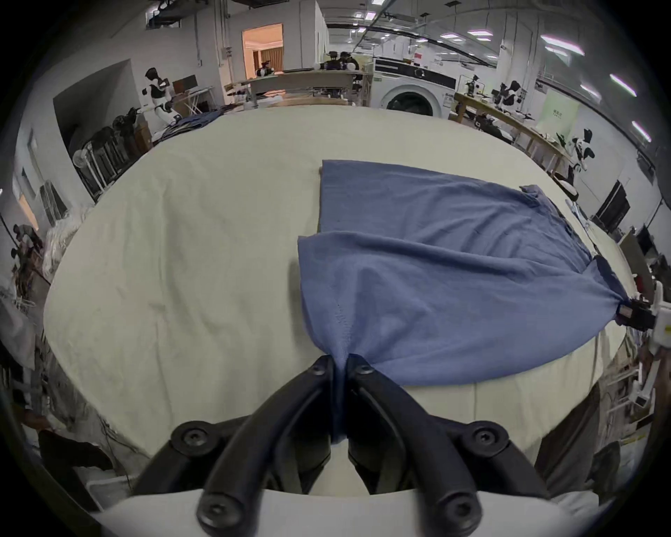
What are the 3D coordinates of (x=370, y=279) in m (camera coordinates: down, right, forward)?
(0.010, 0.032, 0.180)

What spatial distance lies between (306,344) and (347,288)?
59 millimetres

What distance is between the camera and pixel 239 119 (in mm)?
578

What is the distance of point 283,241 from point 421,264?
0.150m

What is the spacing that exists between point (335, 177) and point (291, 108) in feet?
2.218

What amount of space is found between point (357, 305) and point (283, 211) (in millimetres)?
151

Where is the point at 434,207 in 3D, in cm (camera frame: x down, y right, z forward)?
(-9.1, 14.5, 26.1)

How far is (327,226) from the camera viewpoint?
0.224 m

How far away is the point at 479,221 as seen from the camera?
0.805ft

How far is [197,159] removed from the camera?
351mm

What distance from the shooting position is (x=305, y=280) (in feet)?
0.569

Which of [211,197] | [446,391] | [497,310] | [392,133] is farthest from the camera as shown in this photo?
[392,133]

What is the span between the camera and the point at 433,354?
144 millimetres

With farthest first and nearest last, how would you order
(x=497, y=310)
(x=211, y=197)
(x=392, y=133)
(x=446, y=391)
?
1. (x=392, y=133)
2. (x=211, y=197)
3. (x=497, y=310)
4. (x=446, y=391)

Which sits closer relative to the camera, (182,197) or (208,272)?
(208,272)

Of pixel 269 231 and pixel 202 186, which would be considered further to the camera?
pixel 202 186

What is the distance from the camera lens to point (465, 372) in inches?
5.26

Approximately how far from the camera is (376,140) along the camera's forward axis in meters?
0.401

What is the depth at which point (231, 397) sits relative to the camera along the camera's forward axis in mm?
123

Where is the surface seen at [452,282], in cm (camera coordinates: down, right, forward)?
(1.4, 12.4, 18.9)

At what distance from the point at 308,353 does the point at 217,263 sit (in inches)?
5.25

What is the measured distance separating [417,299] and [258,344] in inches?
5.74

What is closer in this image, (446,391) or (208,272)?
(446,391)
